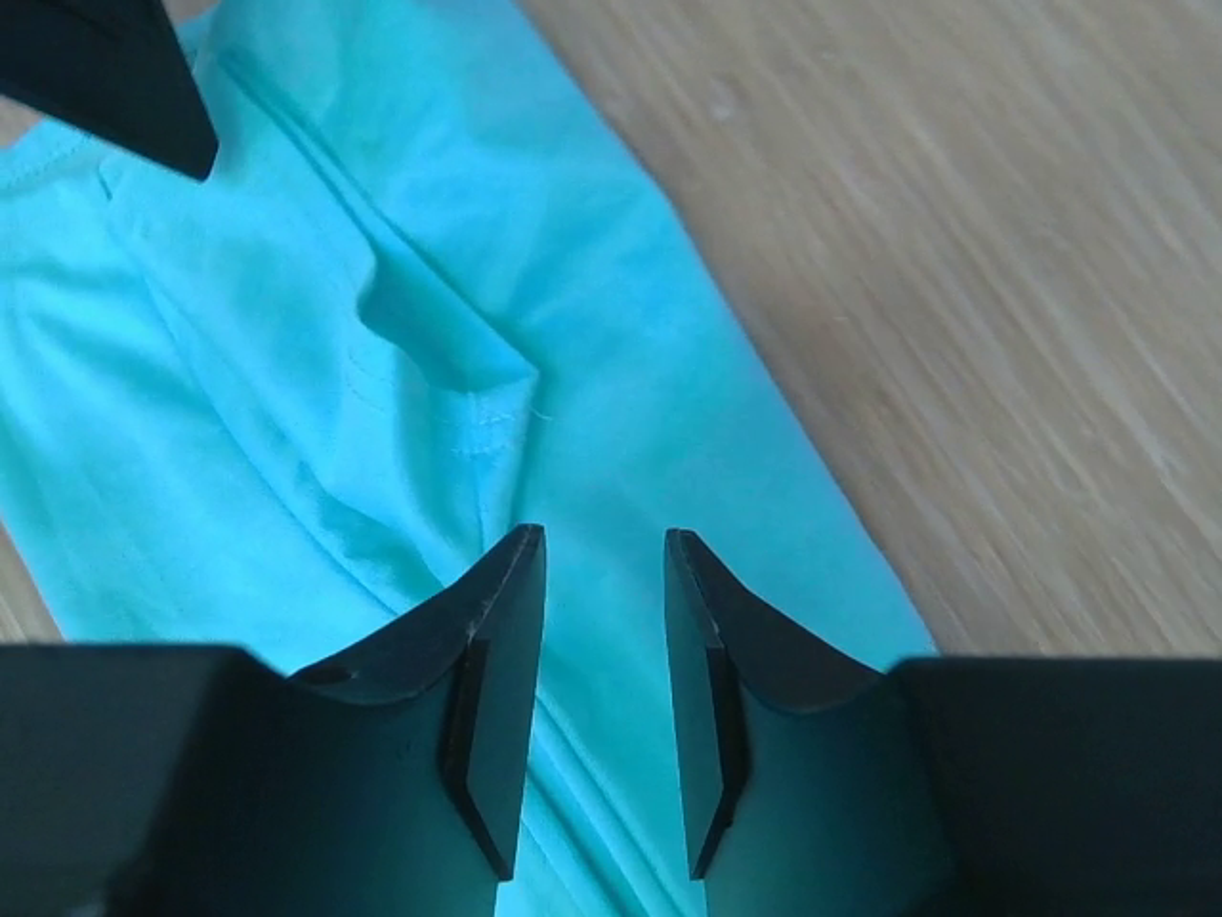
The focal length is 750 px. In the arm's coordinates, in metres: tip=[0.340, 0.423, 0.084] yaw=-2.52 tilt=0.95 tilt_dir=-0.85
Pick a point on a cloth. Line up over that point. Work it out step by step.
Cloth: at (289, 344)
Spot straight below the gripper: (627, 539)
Gap right in the picture ≈ -0.092 m
Gap up in the picture ≈ 0.052 m
Picture right, in the arm's axes = (cos(yaw), sin(yaw)) = (cos(-2.52), sin(-2.52)) = (-0.813, -0.582)
Picture up, in the arm's axes = (-sin(yaw), cos(yaw)) = (0.582, -0.813)
Move = gap right × picture right + gap up × picture up = -0.092 × (-0.813, -0.582) + 0.052 × (0.582, -0.813) = (0.105, 0.011) m
Goal = tip + move = (0.340, 0.423) + (0.105, 0.011) = (0.445, 0.434) m
Distance to move = √(0.105² + 0.011²) = 0.106 m
Lined up to begin with (within 0.02 m)? 0.106 ≥ 0.02, so no
